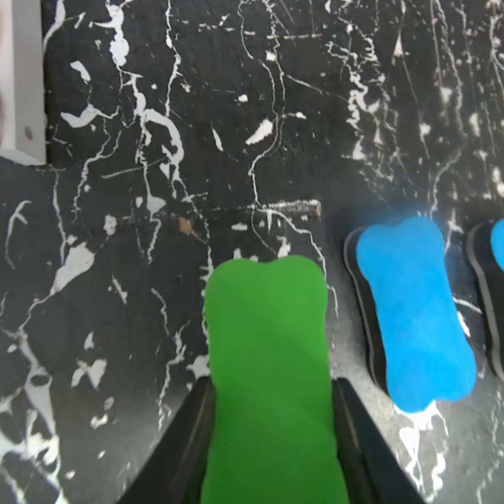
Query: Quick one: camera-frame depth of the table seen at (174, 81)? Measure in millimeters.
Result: ~149 mm.
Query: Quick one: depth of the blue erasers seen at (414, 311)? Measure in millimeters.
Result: ~131 mm.
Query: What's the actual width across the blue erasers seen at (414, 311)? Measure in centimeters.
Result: ~3.9 cm.
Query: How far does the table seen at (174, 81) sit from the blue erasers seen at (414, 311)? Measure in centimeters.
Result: ~14.1 cm.
